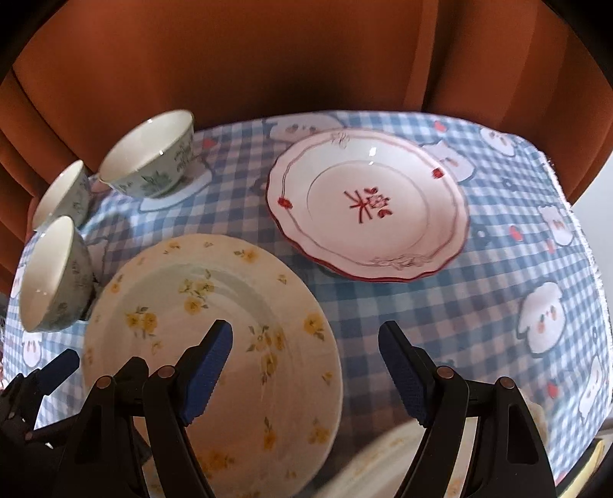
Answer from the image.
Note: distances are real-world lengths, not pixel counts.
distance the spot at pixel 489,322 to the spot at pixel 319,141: 0.234 m
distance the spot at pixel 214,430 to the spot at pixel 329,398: 0.086 m
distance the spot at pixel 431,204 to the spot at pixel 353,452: 0.215 m
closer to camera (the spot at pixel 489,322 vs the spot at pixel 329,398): the spot at pixel 329,398
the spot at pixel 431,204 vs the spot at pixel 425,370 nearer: the spot at pixel 425,370
